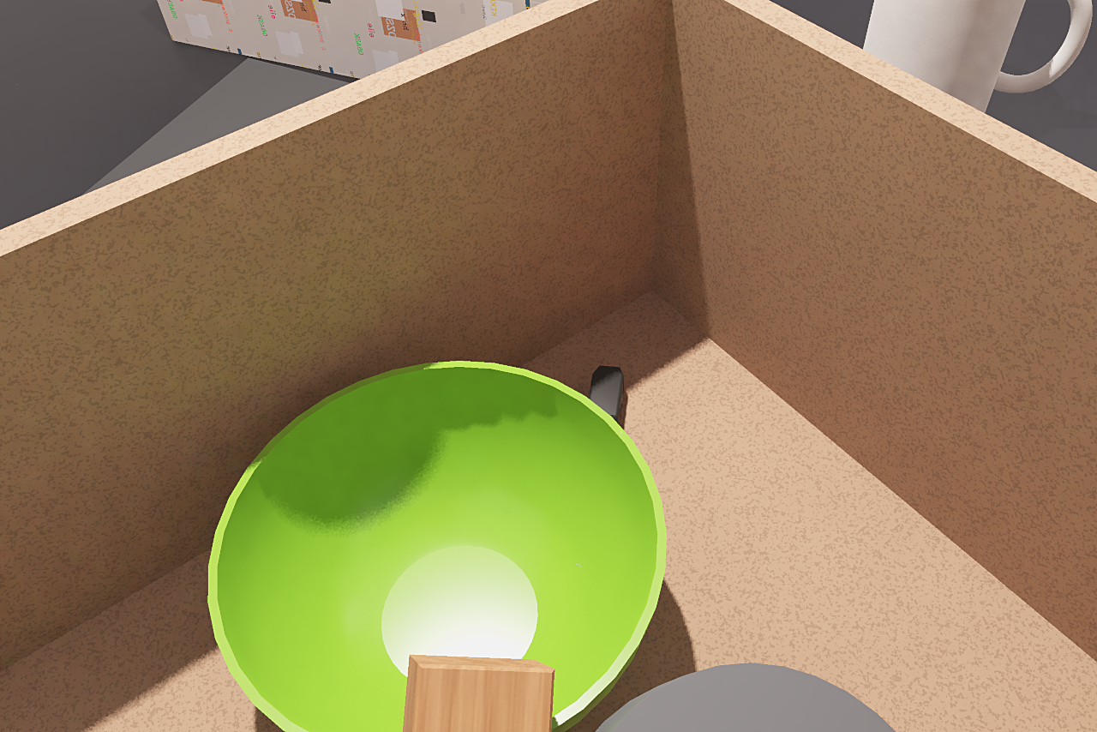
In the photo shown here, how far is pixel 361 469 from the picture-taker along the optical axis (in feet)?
1.217

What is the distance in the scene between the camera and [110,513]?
0.341 meters

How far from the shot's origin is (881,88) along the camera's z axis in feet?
0.961

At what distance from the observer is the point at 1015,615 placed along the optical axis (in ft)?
1.156

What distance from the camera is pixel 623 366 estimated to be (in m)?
0.441

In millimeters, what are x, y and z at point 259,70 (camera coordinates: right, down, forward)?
(-163, -166, 525)

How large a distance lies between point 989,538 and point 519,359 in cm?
21.2

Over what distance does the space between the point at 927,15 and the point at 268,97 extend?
354 millimetres

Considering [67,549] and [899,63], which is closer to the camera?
[67,549]

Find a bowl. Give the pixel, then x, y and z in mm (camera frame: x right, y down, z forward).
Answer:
(435, 545), at (-46, 73, 378)

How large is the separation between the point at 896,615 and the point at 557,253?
0.200m

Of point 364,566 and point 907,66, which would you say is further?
point 907,66

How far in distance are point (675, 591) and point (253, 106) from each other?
338 millimetres

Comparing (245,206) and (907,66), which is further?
(907,66)

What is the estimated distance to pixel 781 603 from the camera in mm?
360

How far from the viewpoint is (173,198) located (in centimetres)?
28.0

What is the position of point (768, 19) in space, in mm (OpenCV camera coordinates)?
(76, -119, 321)

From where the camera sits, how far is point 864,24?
63.3 centimetres
